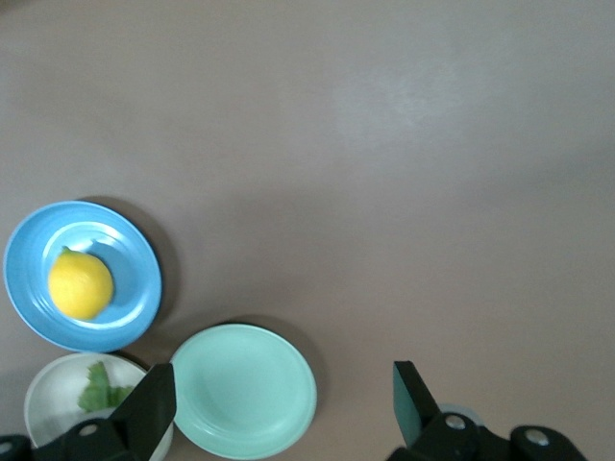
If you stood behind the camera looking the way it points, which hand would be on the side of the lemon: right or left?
Left

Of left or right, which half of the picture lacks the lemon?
Right

